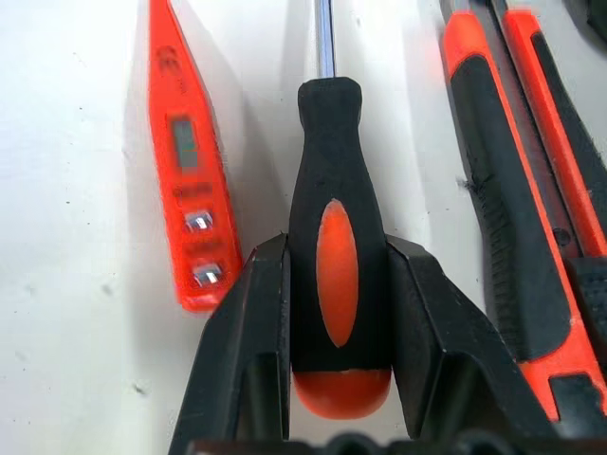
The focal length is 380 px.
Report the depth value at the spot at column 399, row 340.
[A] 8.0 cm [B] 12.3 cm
A
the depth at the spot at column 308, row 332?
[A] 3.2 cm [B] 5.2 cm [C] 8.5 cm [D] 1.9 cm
C
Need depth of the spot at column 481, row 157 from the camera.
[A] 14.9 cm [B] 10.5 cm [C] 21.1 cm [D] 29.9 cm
B
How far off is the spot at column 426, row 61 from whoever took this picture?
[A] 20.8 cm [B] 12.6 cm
B
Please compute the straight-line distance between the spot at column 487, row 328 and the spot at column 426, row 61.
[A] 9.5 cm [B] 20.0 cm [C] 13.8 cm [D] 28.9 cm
A
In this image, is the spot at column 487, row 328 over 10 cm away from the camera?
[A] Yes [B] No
B
